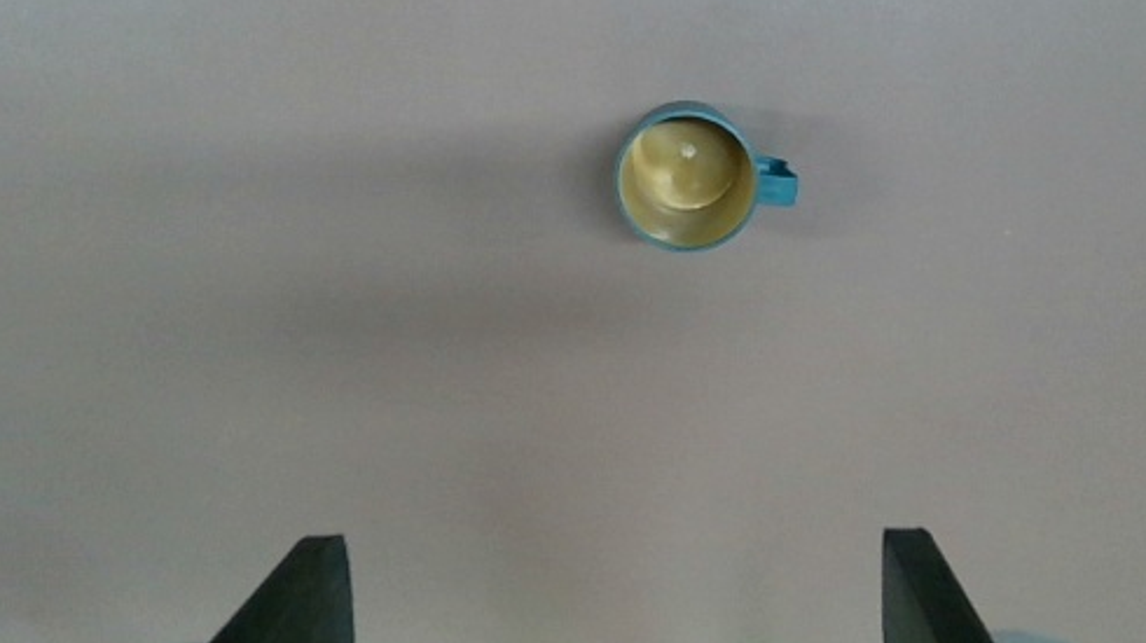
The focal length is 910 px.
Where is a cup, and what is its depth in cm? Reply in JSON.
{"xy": [695, 181], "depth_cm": 59.9}
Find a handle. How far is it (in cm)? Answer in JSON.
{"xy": [777, 181], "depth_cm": 56.6}
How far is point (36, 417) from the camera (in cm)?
65.4
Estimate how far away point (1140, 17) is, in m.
0.576
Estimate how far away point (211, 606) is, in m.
0.687
